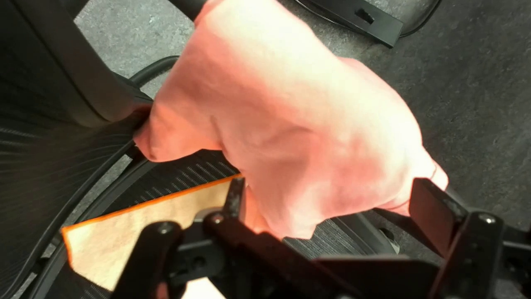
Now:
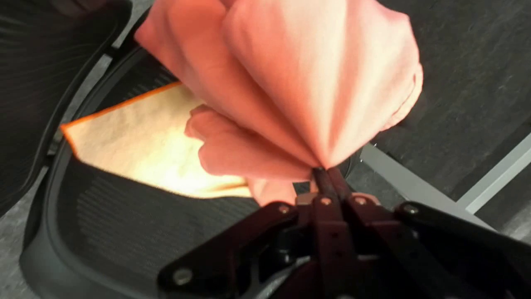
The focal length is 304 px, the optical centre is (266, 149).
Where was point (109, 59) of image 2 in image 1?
[130, 159]
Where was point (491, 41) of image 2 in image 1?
[519, 155]
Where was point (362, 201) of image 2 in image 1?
on the gripper
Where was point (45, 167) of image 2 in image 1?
[33, 275]
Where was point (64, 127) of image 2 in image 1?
[65, 229]
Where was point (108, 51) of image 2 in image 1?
[130, 152]
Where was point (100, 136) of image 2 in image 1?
[101, 242]
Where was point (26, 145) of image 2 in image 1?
[18, 250]
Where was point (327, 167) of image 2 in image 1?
moved
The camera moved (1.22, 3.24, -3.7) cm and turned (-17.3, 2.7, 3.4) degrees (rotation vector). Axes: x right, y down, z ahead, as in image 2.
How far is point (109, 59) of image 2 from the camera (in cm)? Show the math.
In image 1: (130, 159)
Lens distortion: small
Corrected for the turn = (130, 159) rotated by (17.3, -2.7, -3.4) degrees = (106, 74)
Disparity in y = 74 - 59 = 15 px
Pixels from centre = 74 - 149 = -75 px
Depth = (focal length * move down - pixels from centre * move ahead) / disparity = (304 * 3.24 - (-75) * (-3.7)) / 15 = (984.96 - 277.5) / 15 = 707.46 / 15 = 47.2 cm
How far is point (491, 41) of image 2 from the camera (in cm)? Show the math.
In image 1: (519, 155)
Lens distortion: small
Corrected for the turn = (519, 155) rotated by (17.3, -2.7, -3.4) degrees = (504, 47)
Disparity in x = 504 - 491 = 13 px
Pixels from centre = 504 - 266 = 238 px
Depth = (focal length * move right - pixels from centre * move ahead) / disparity = (304 * 1.22 - 238 * (-3.7)) / 13 = (370.88 - (-880.6)) / 13 = 1251.48 / 13 = 96.3 cm
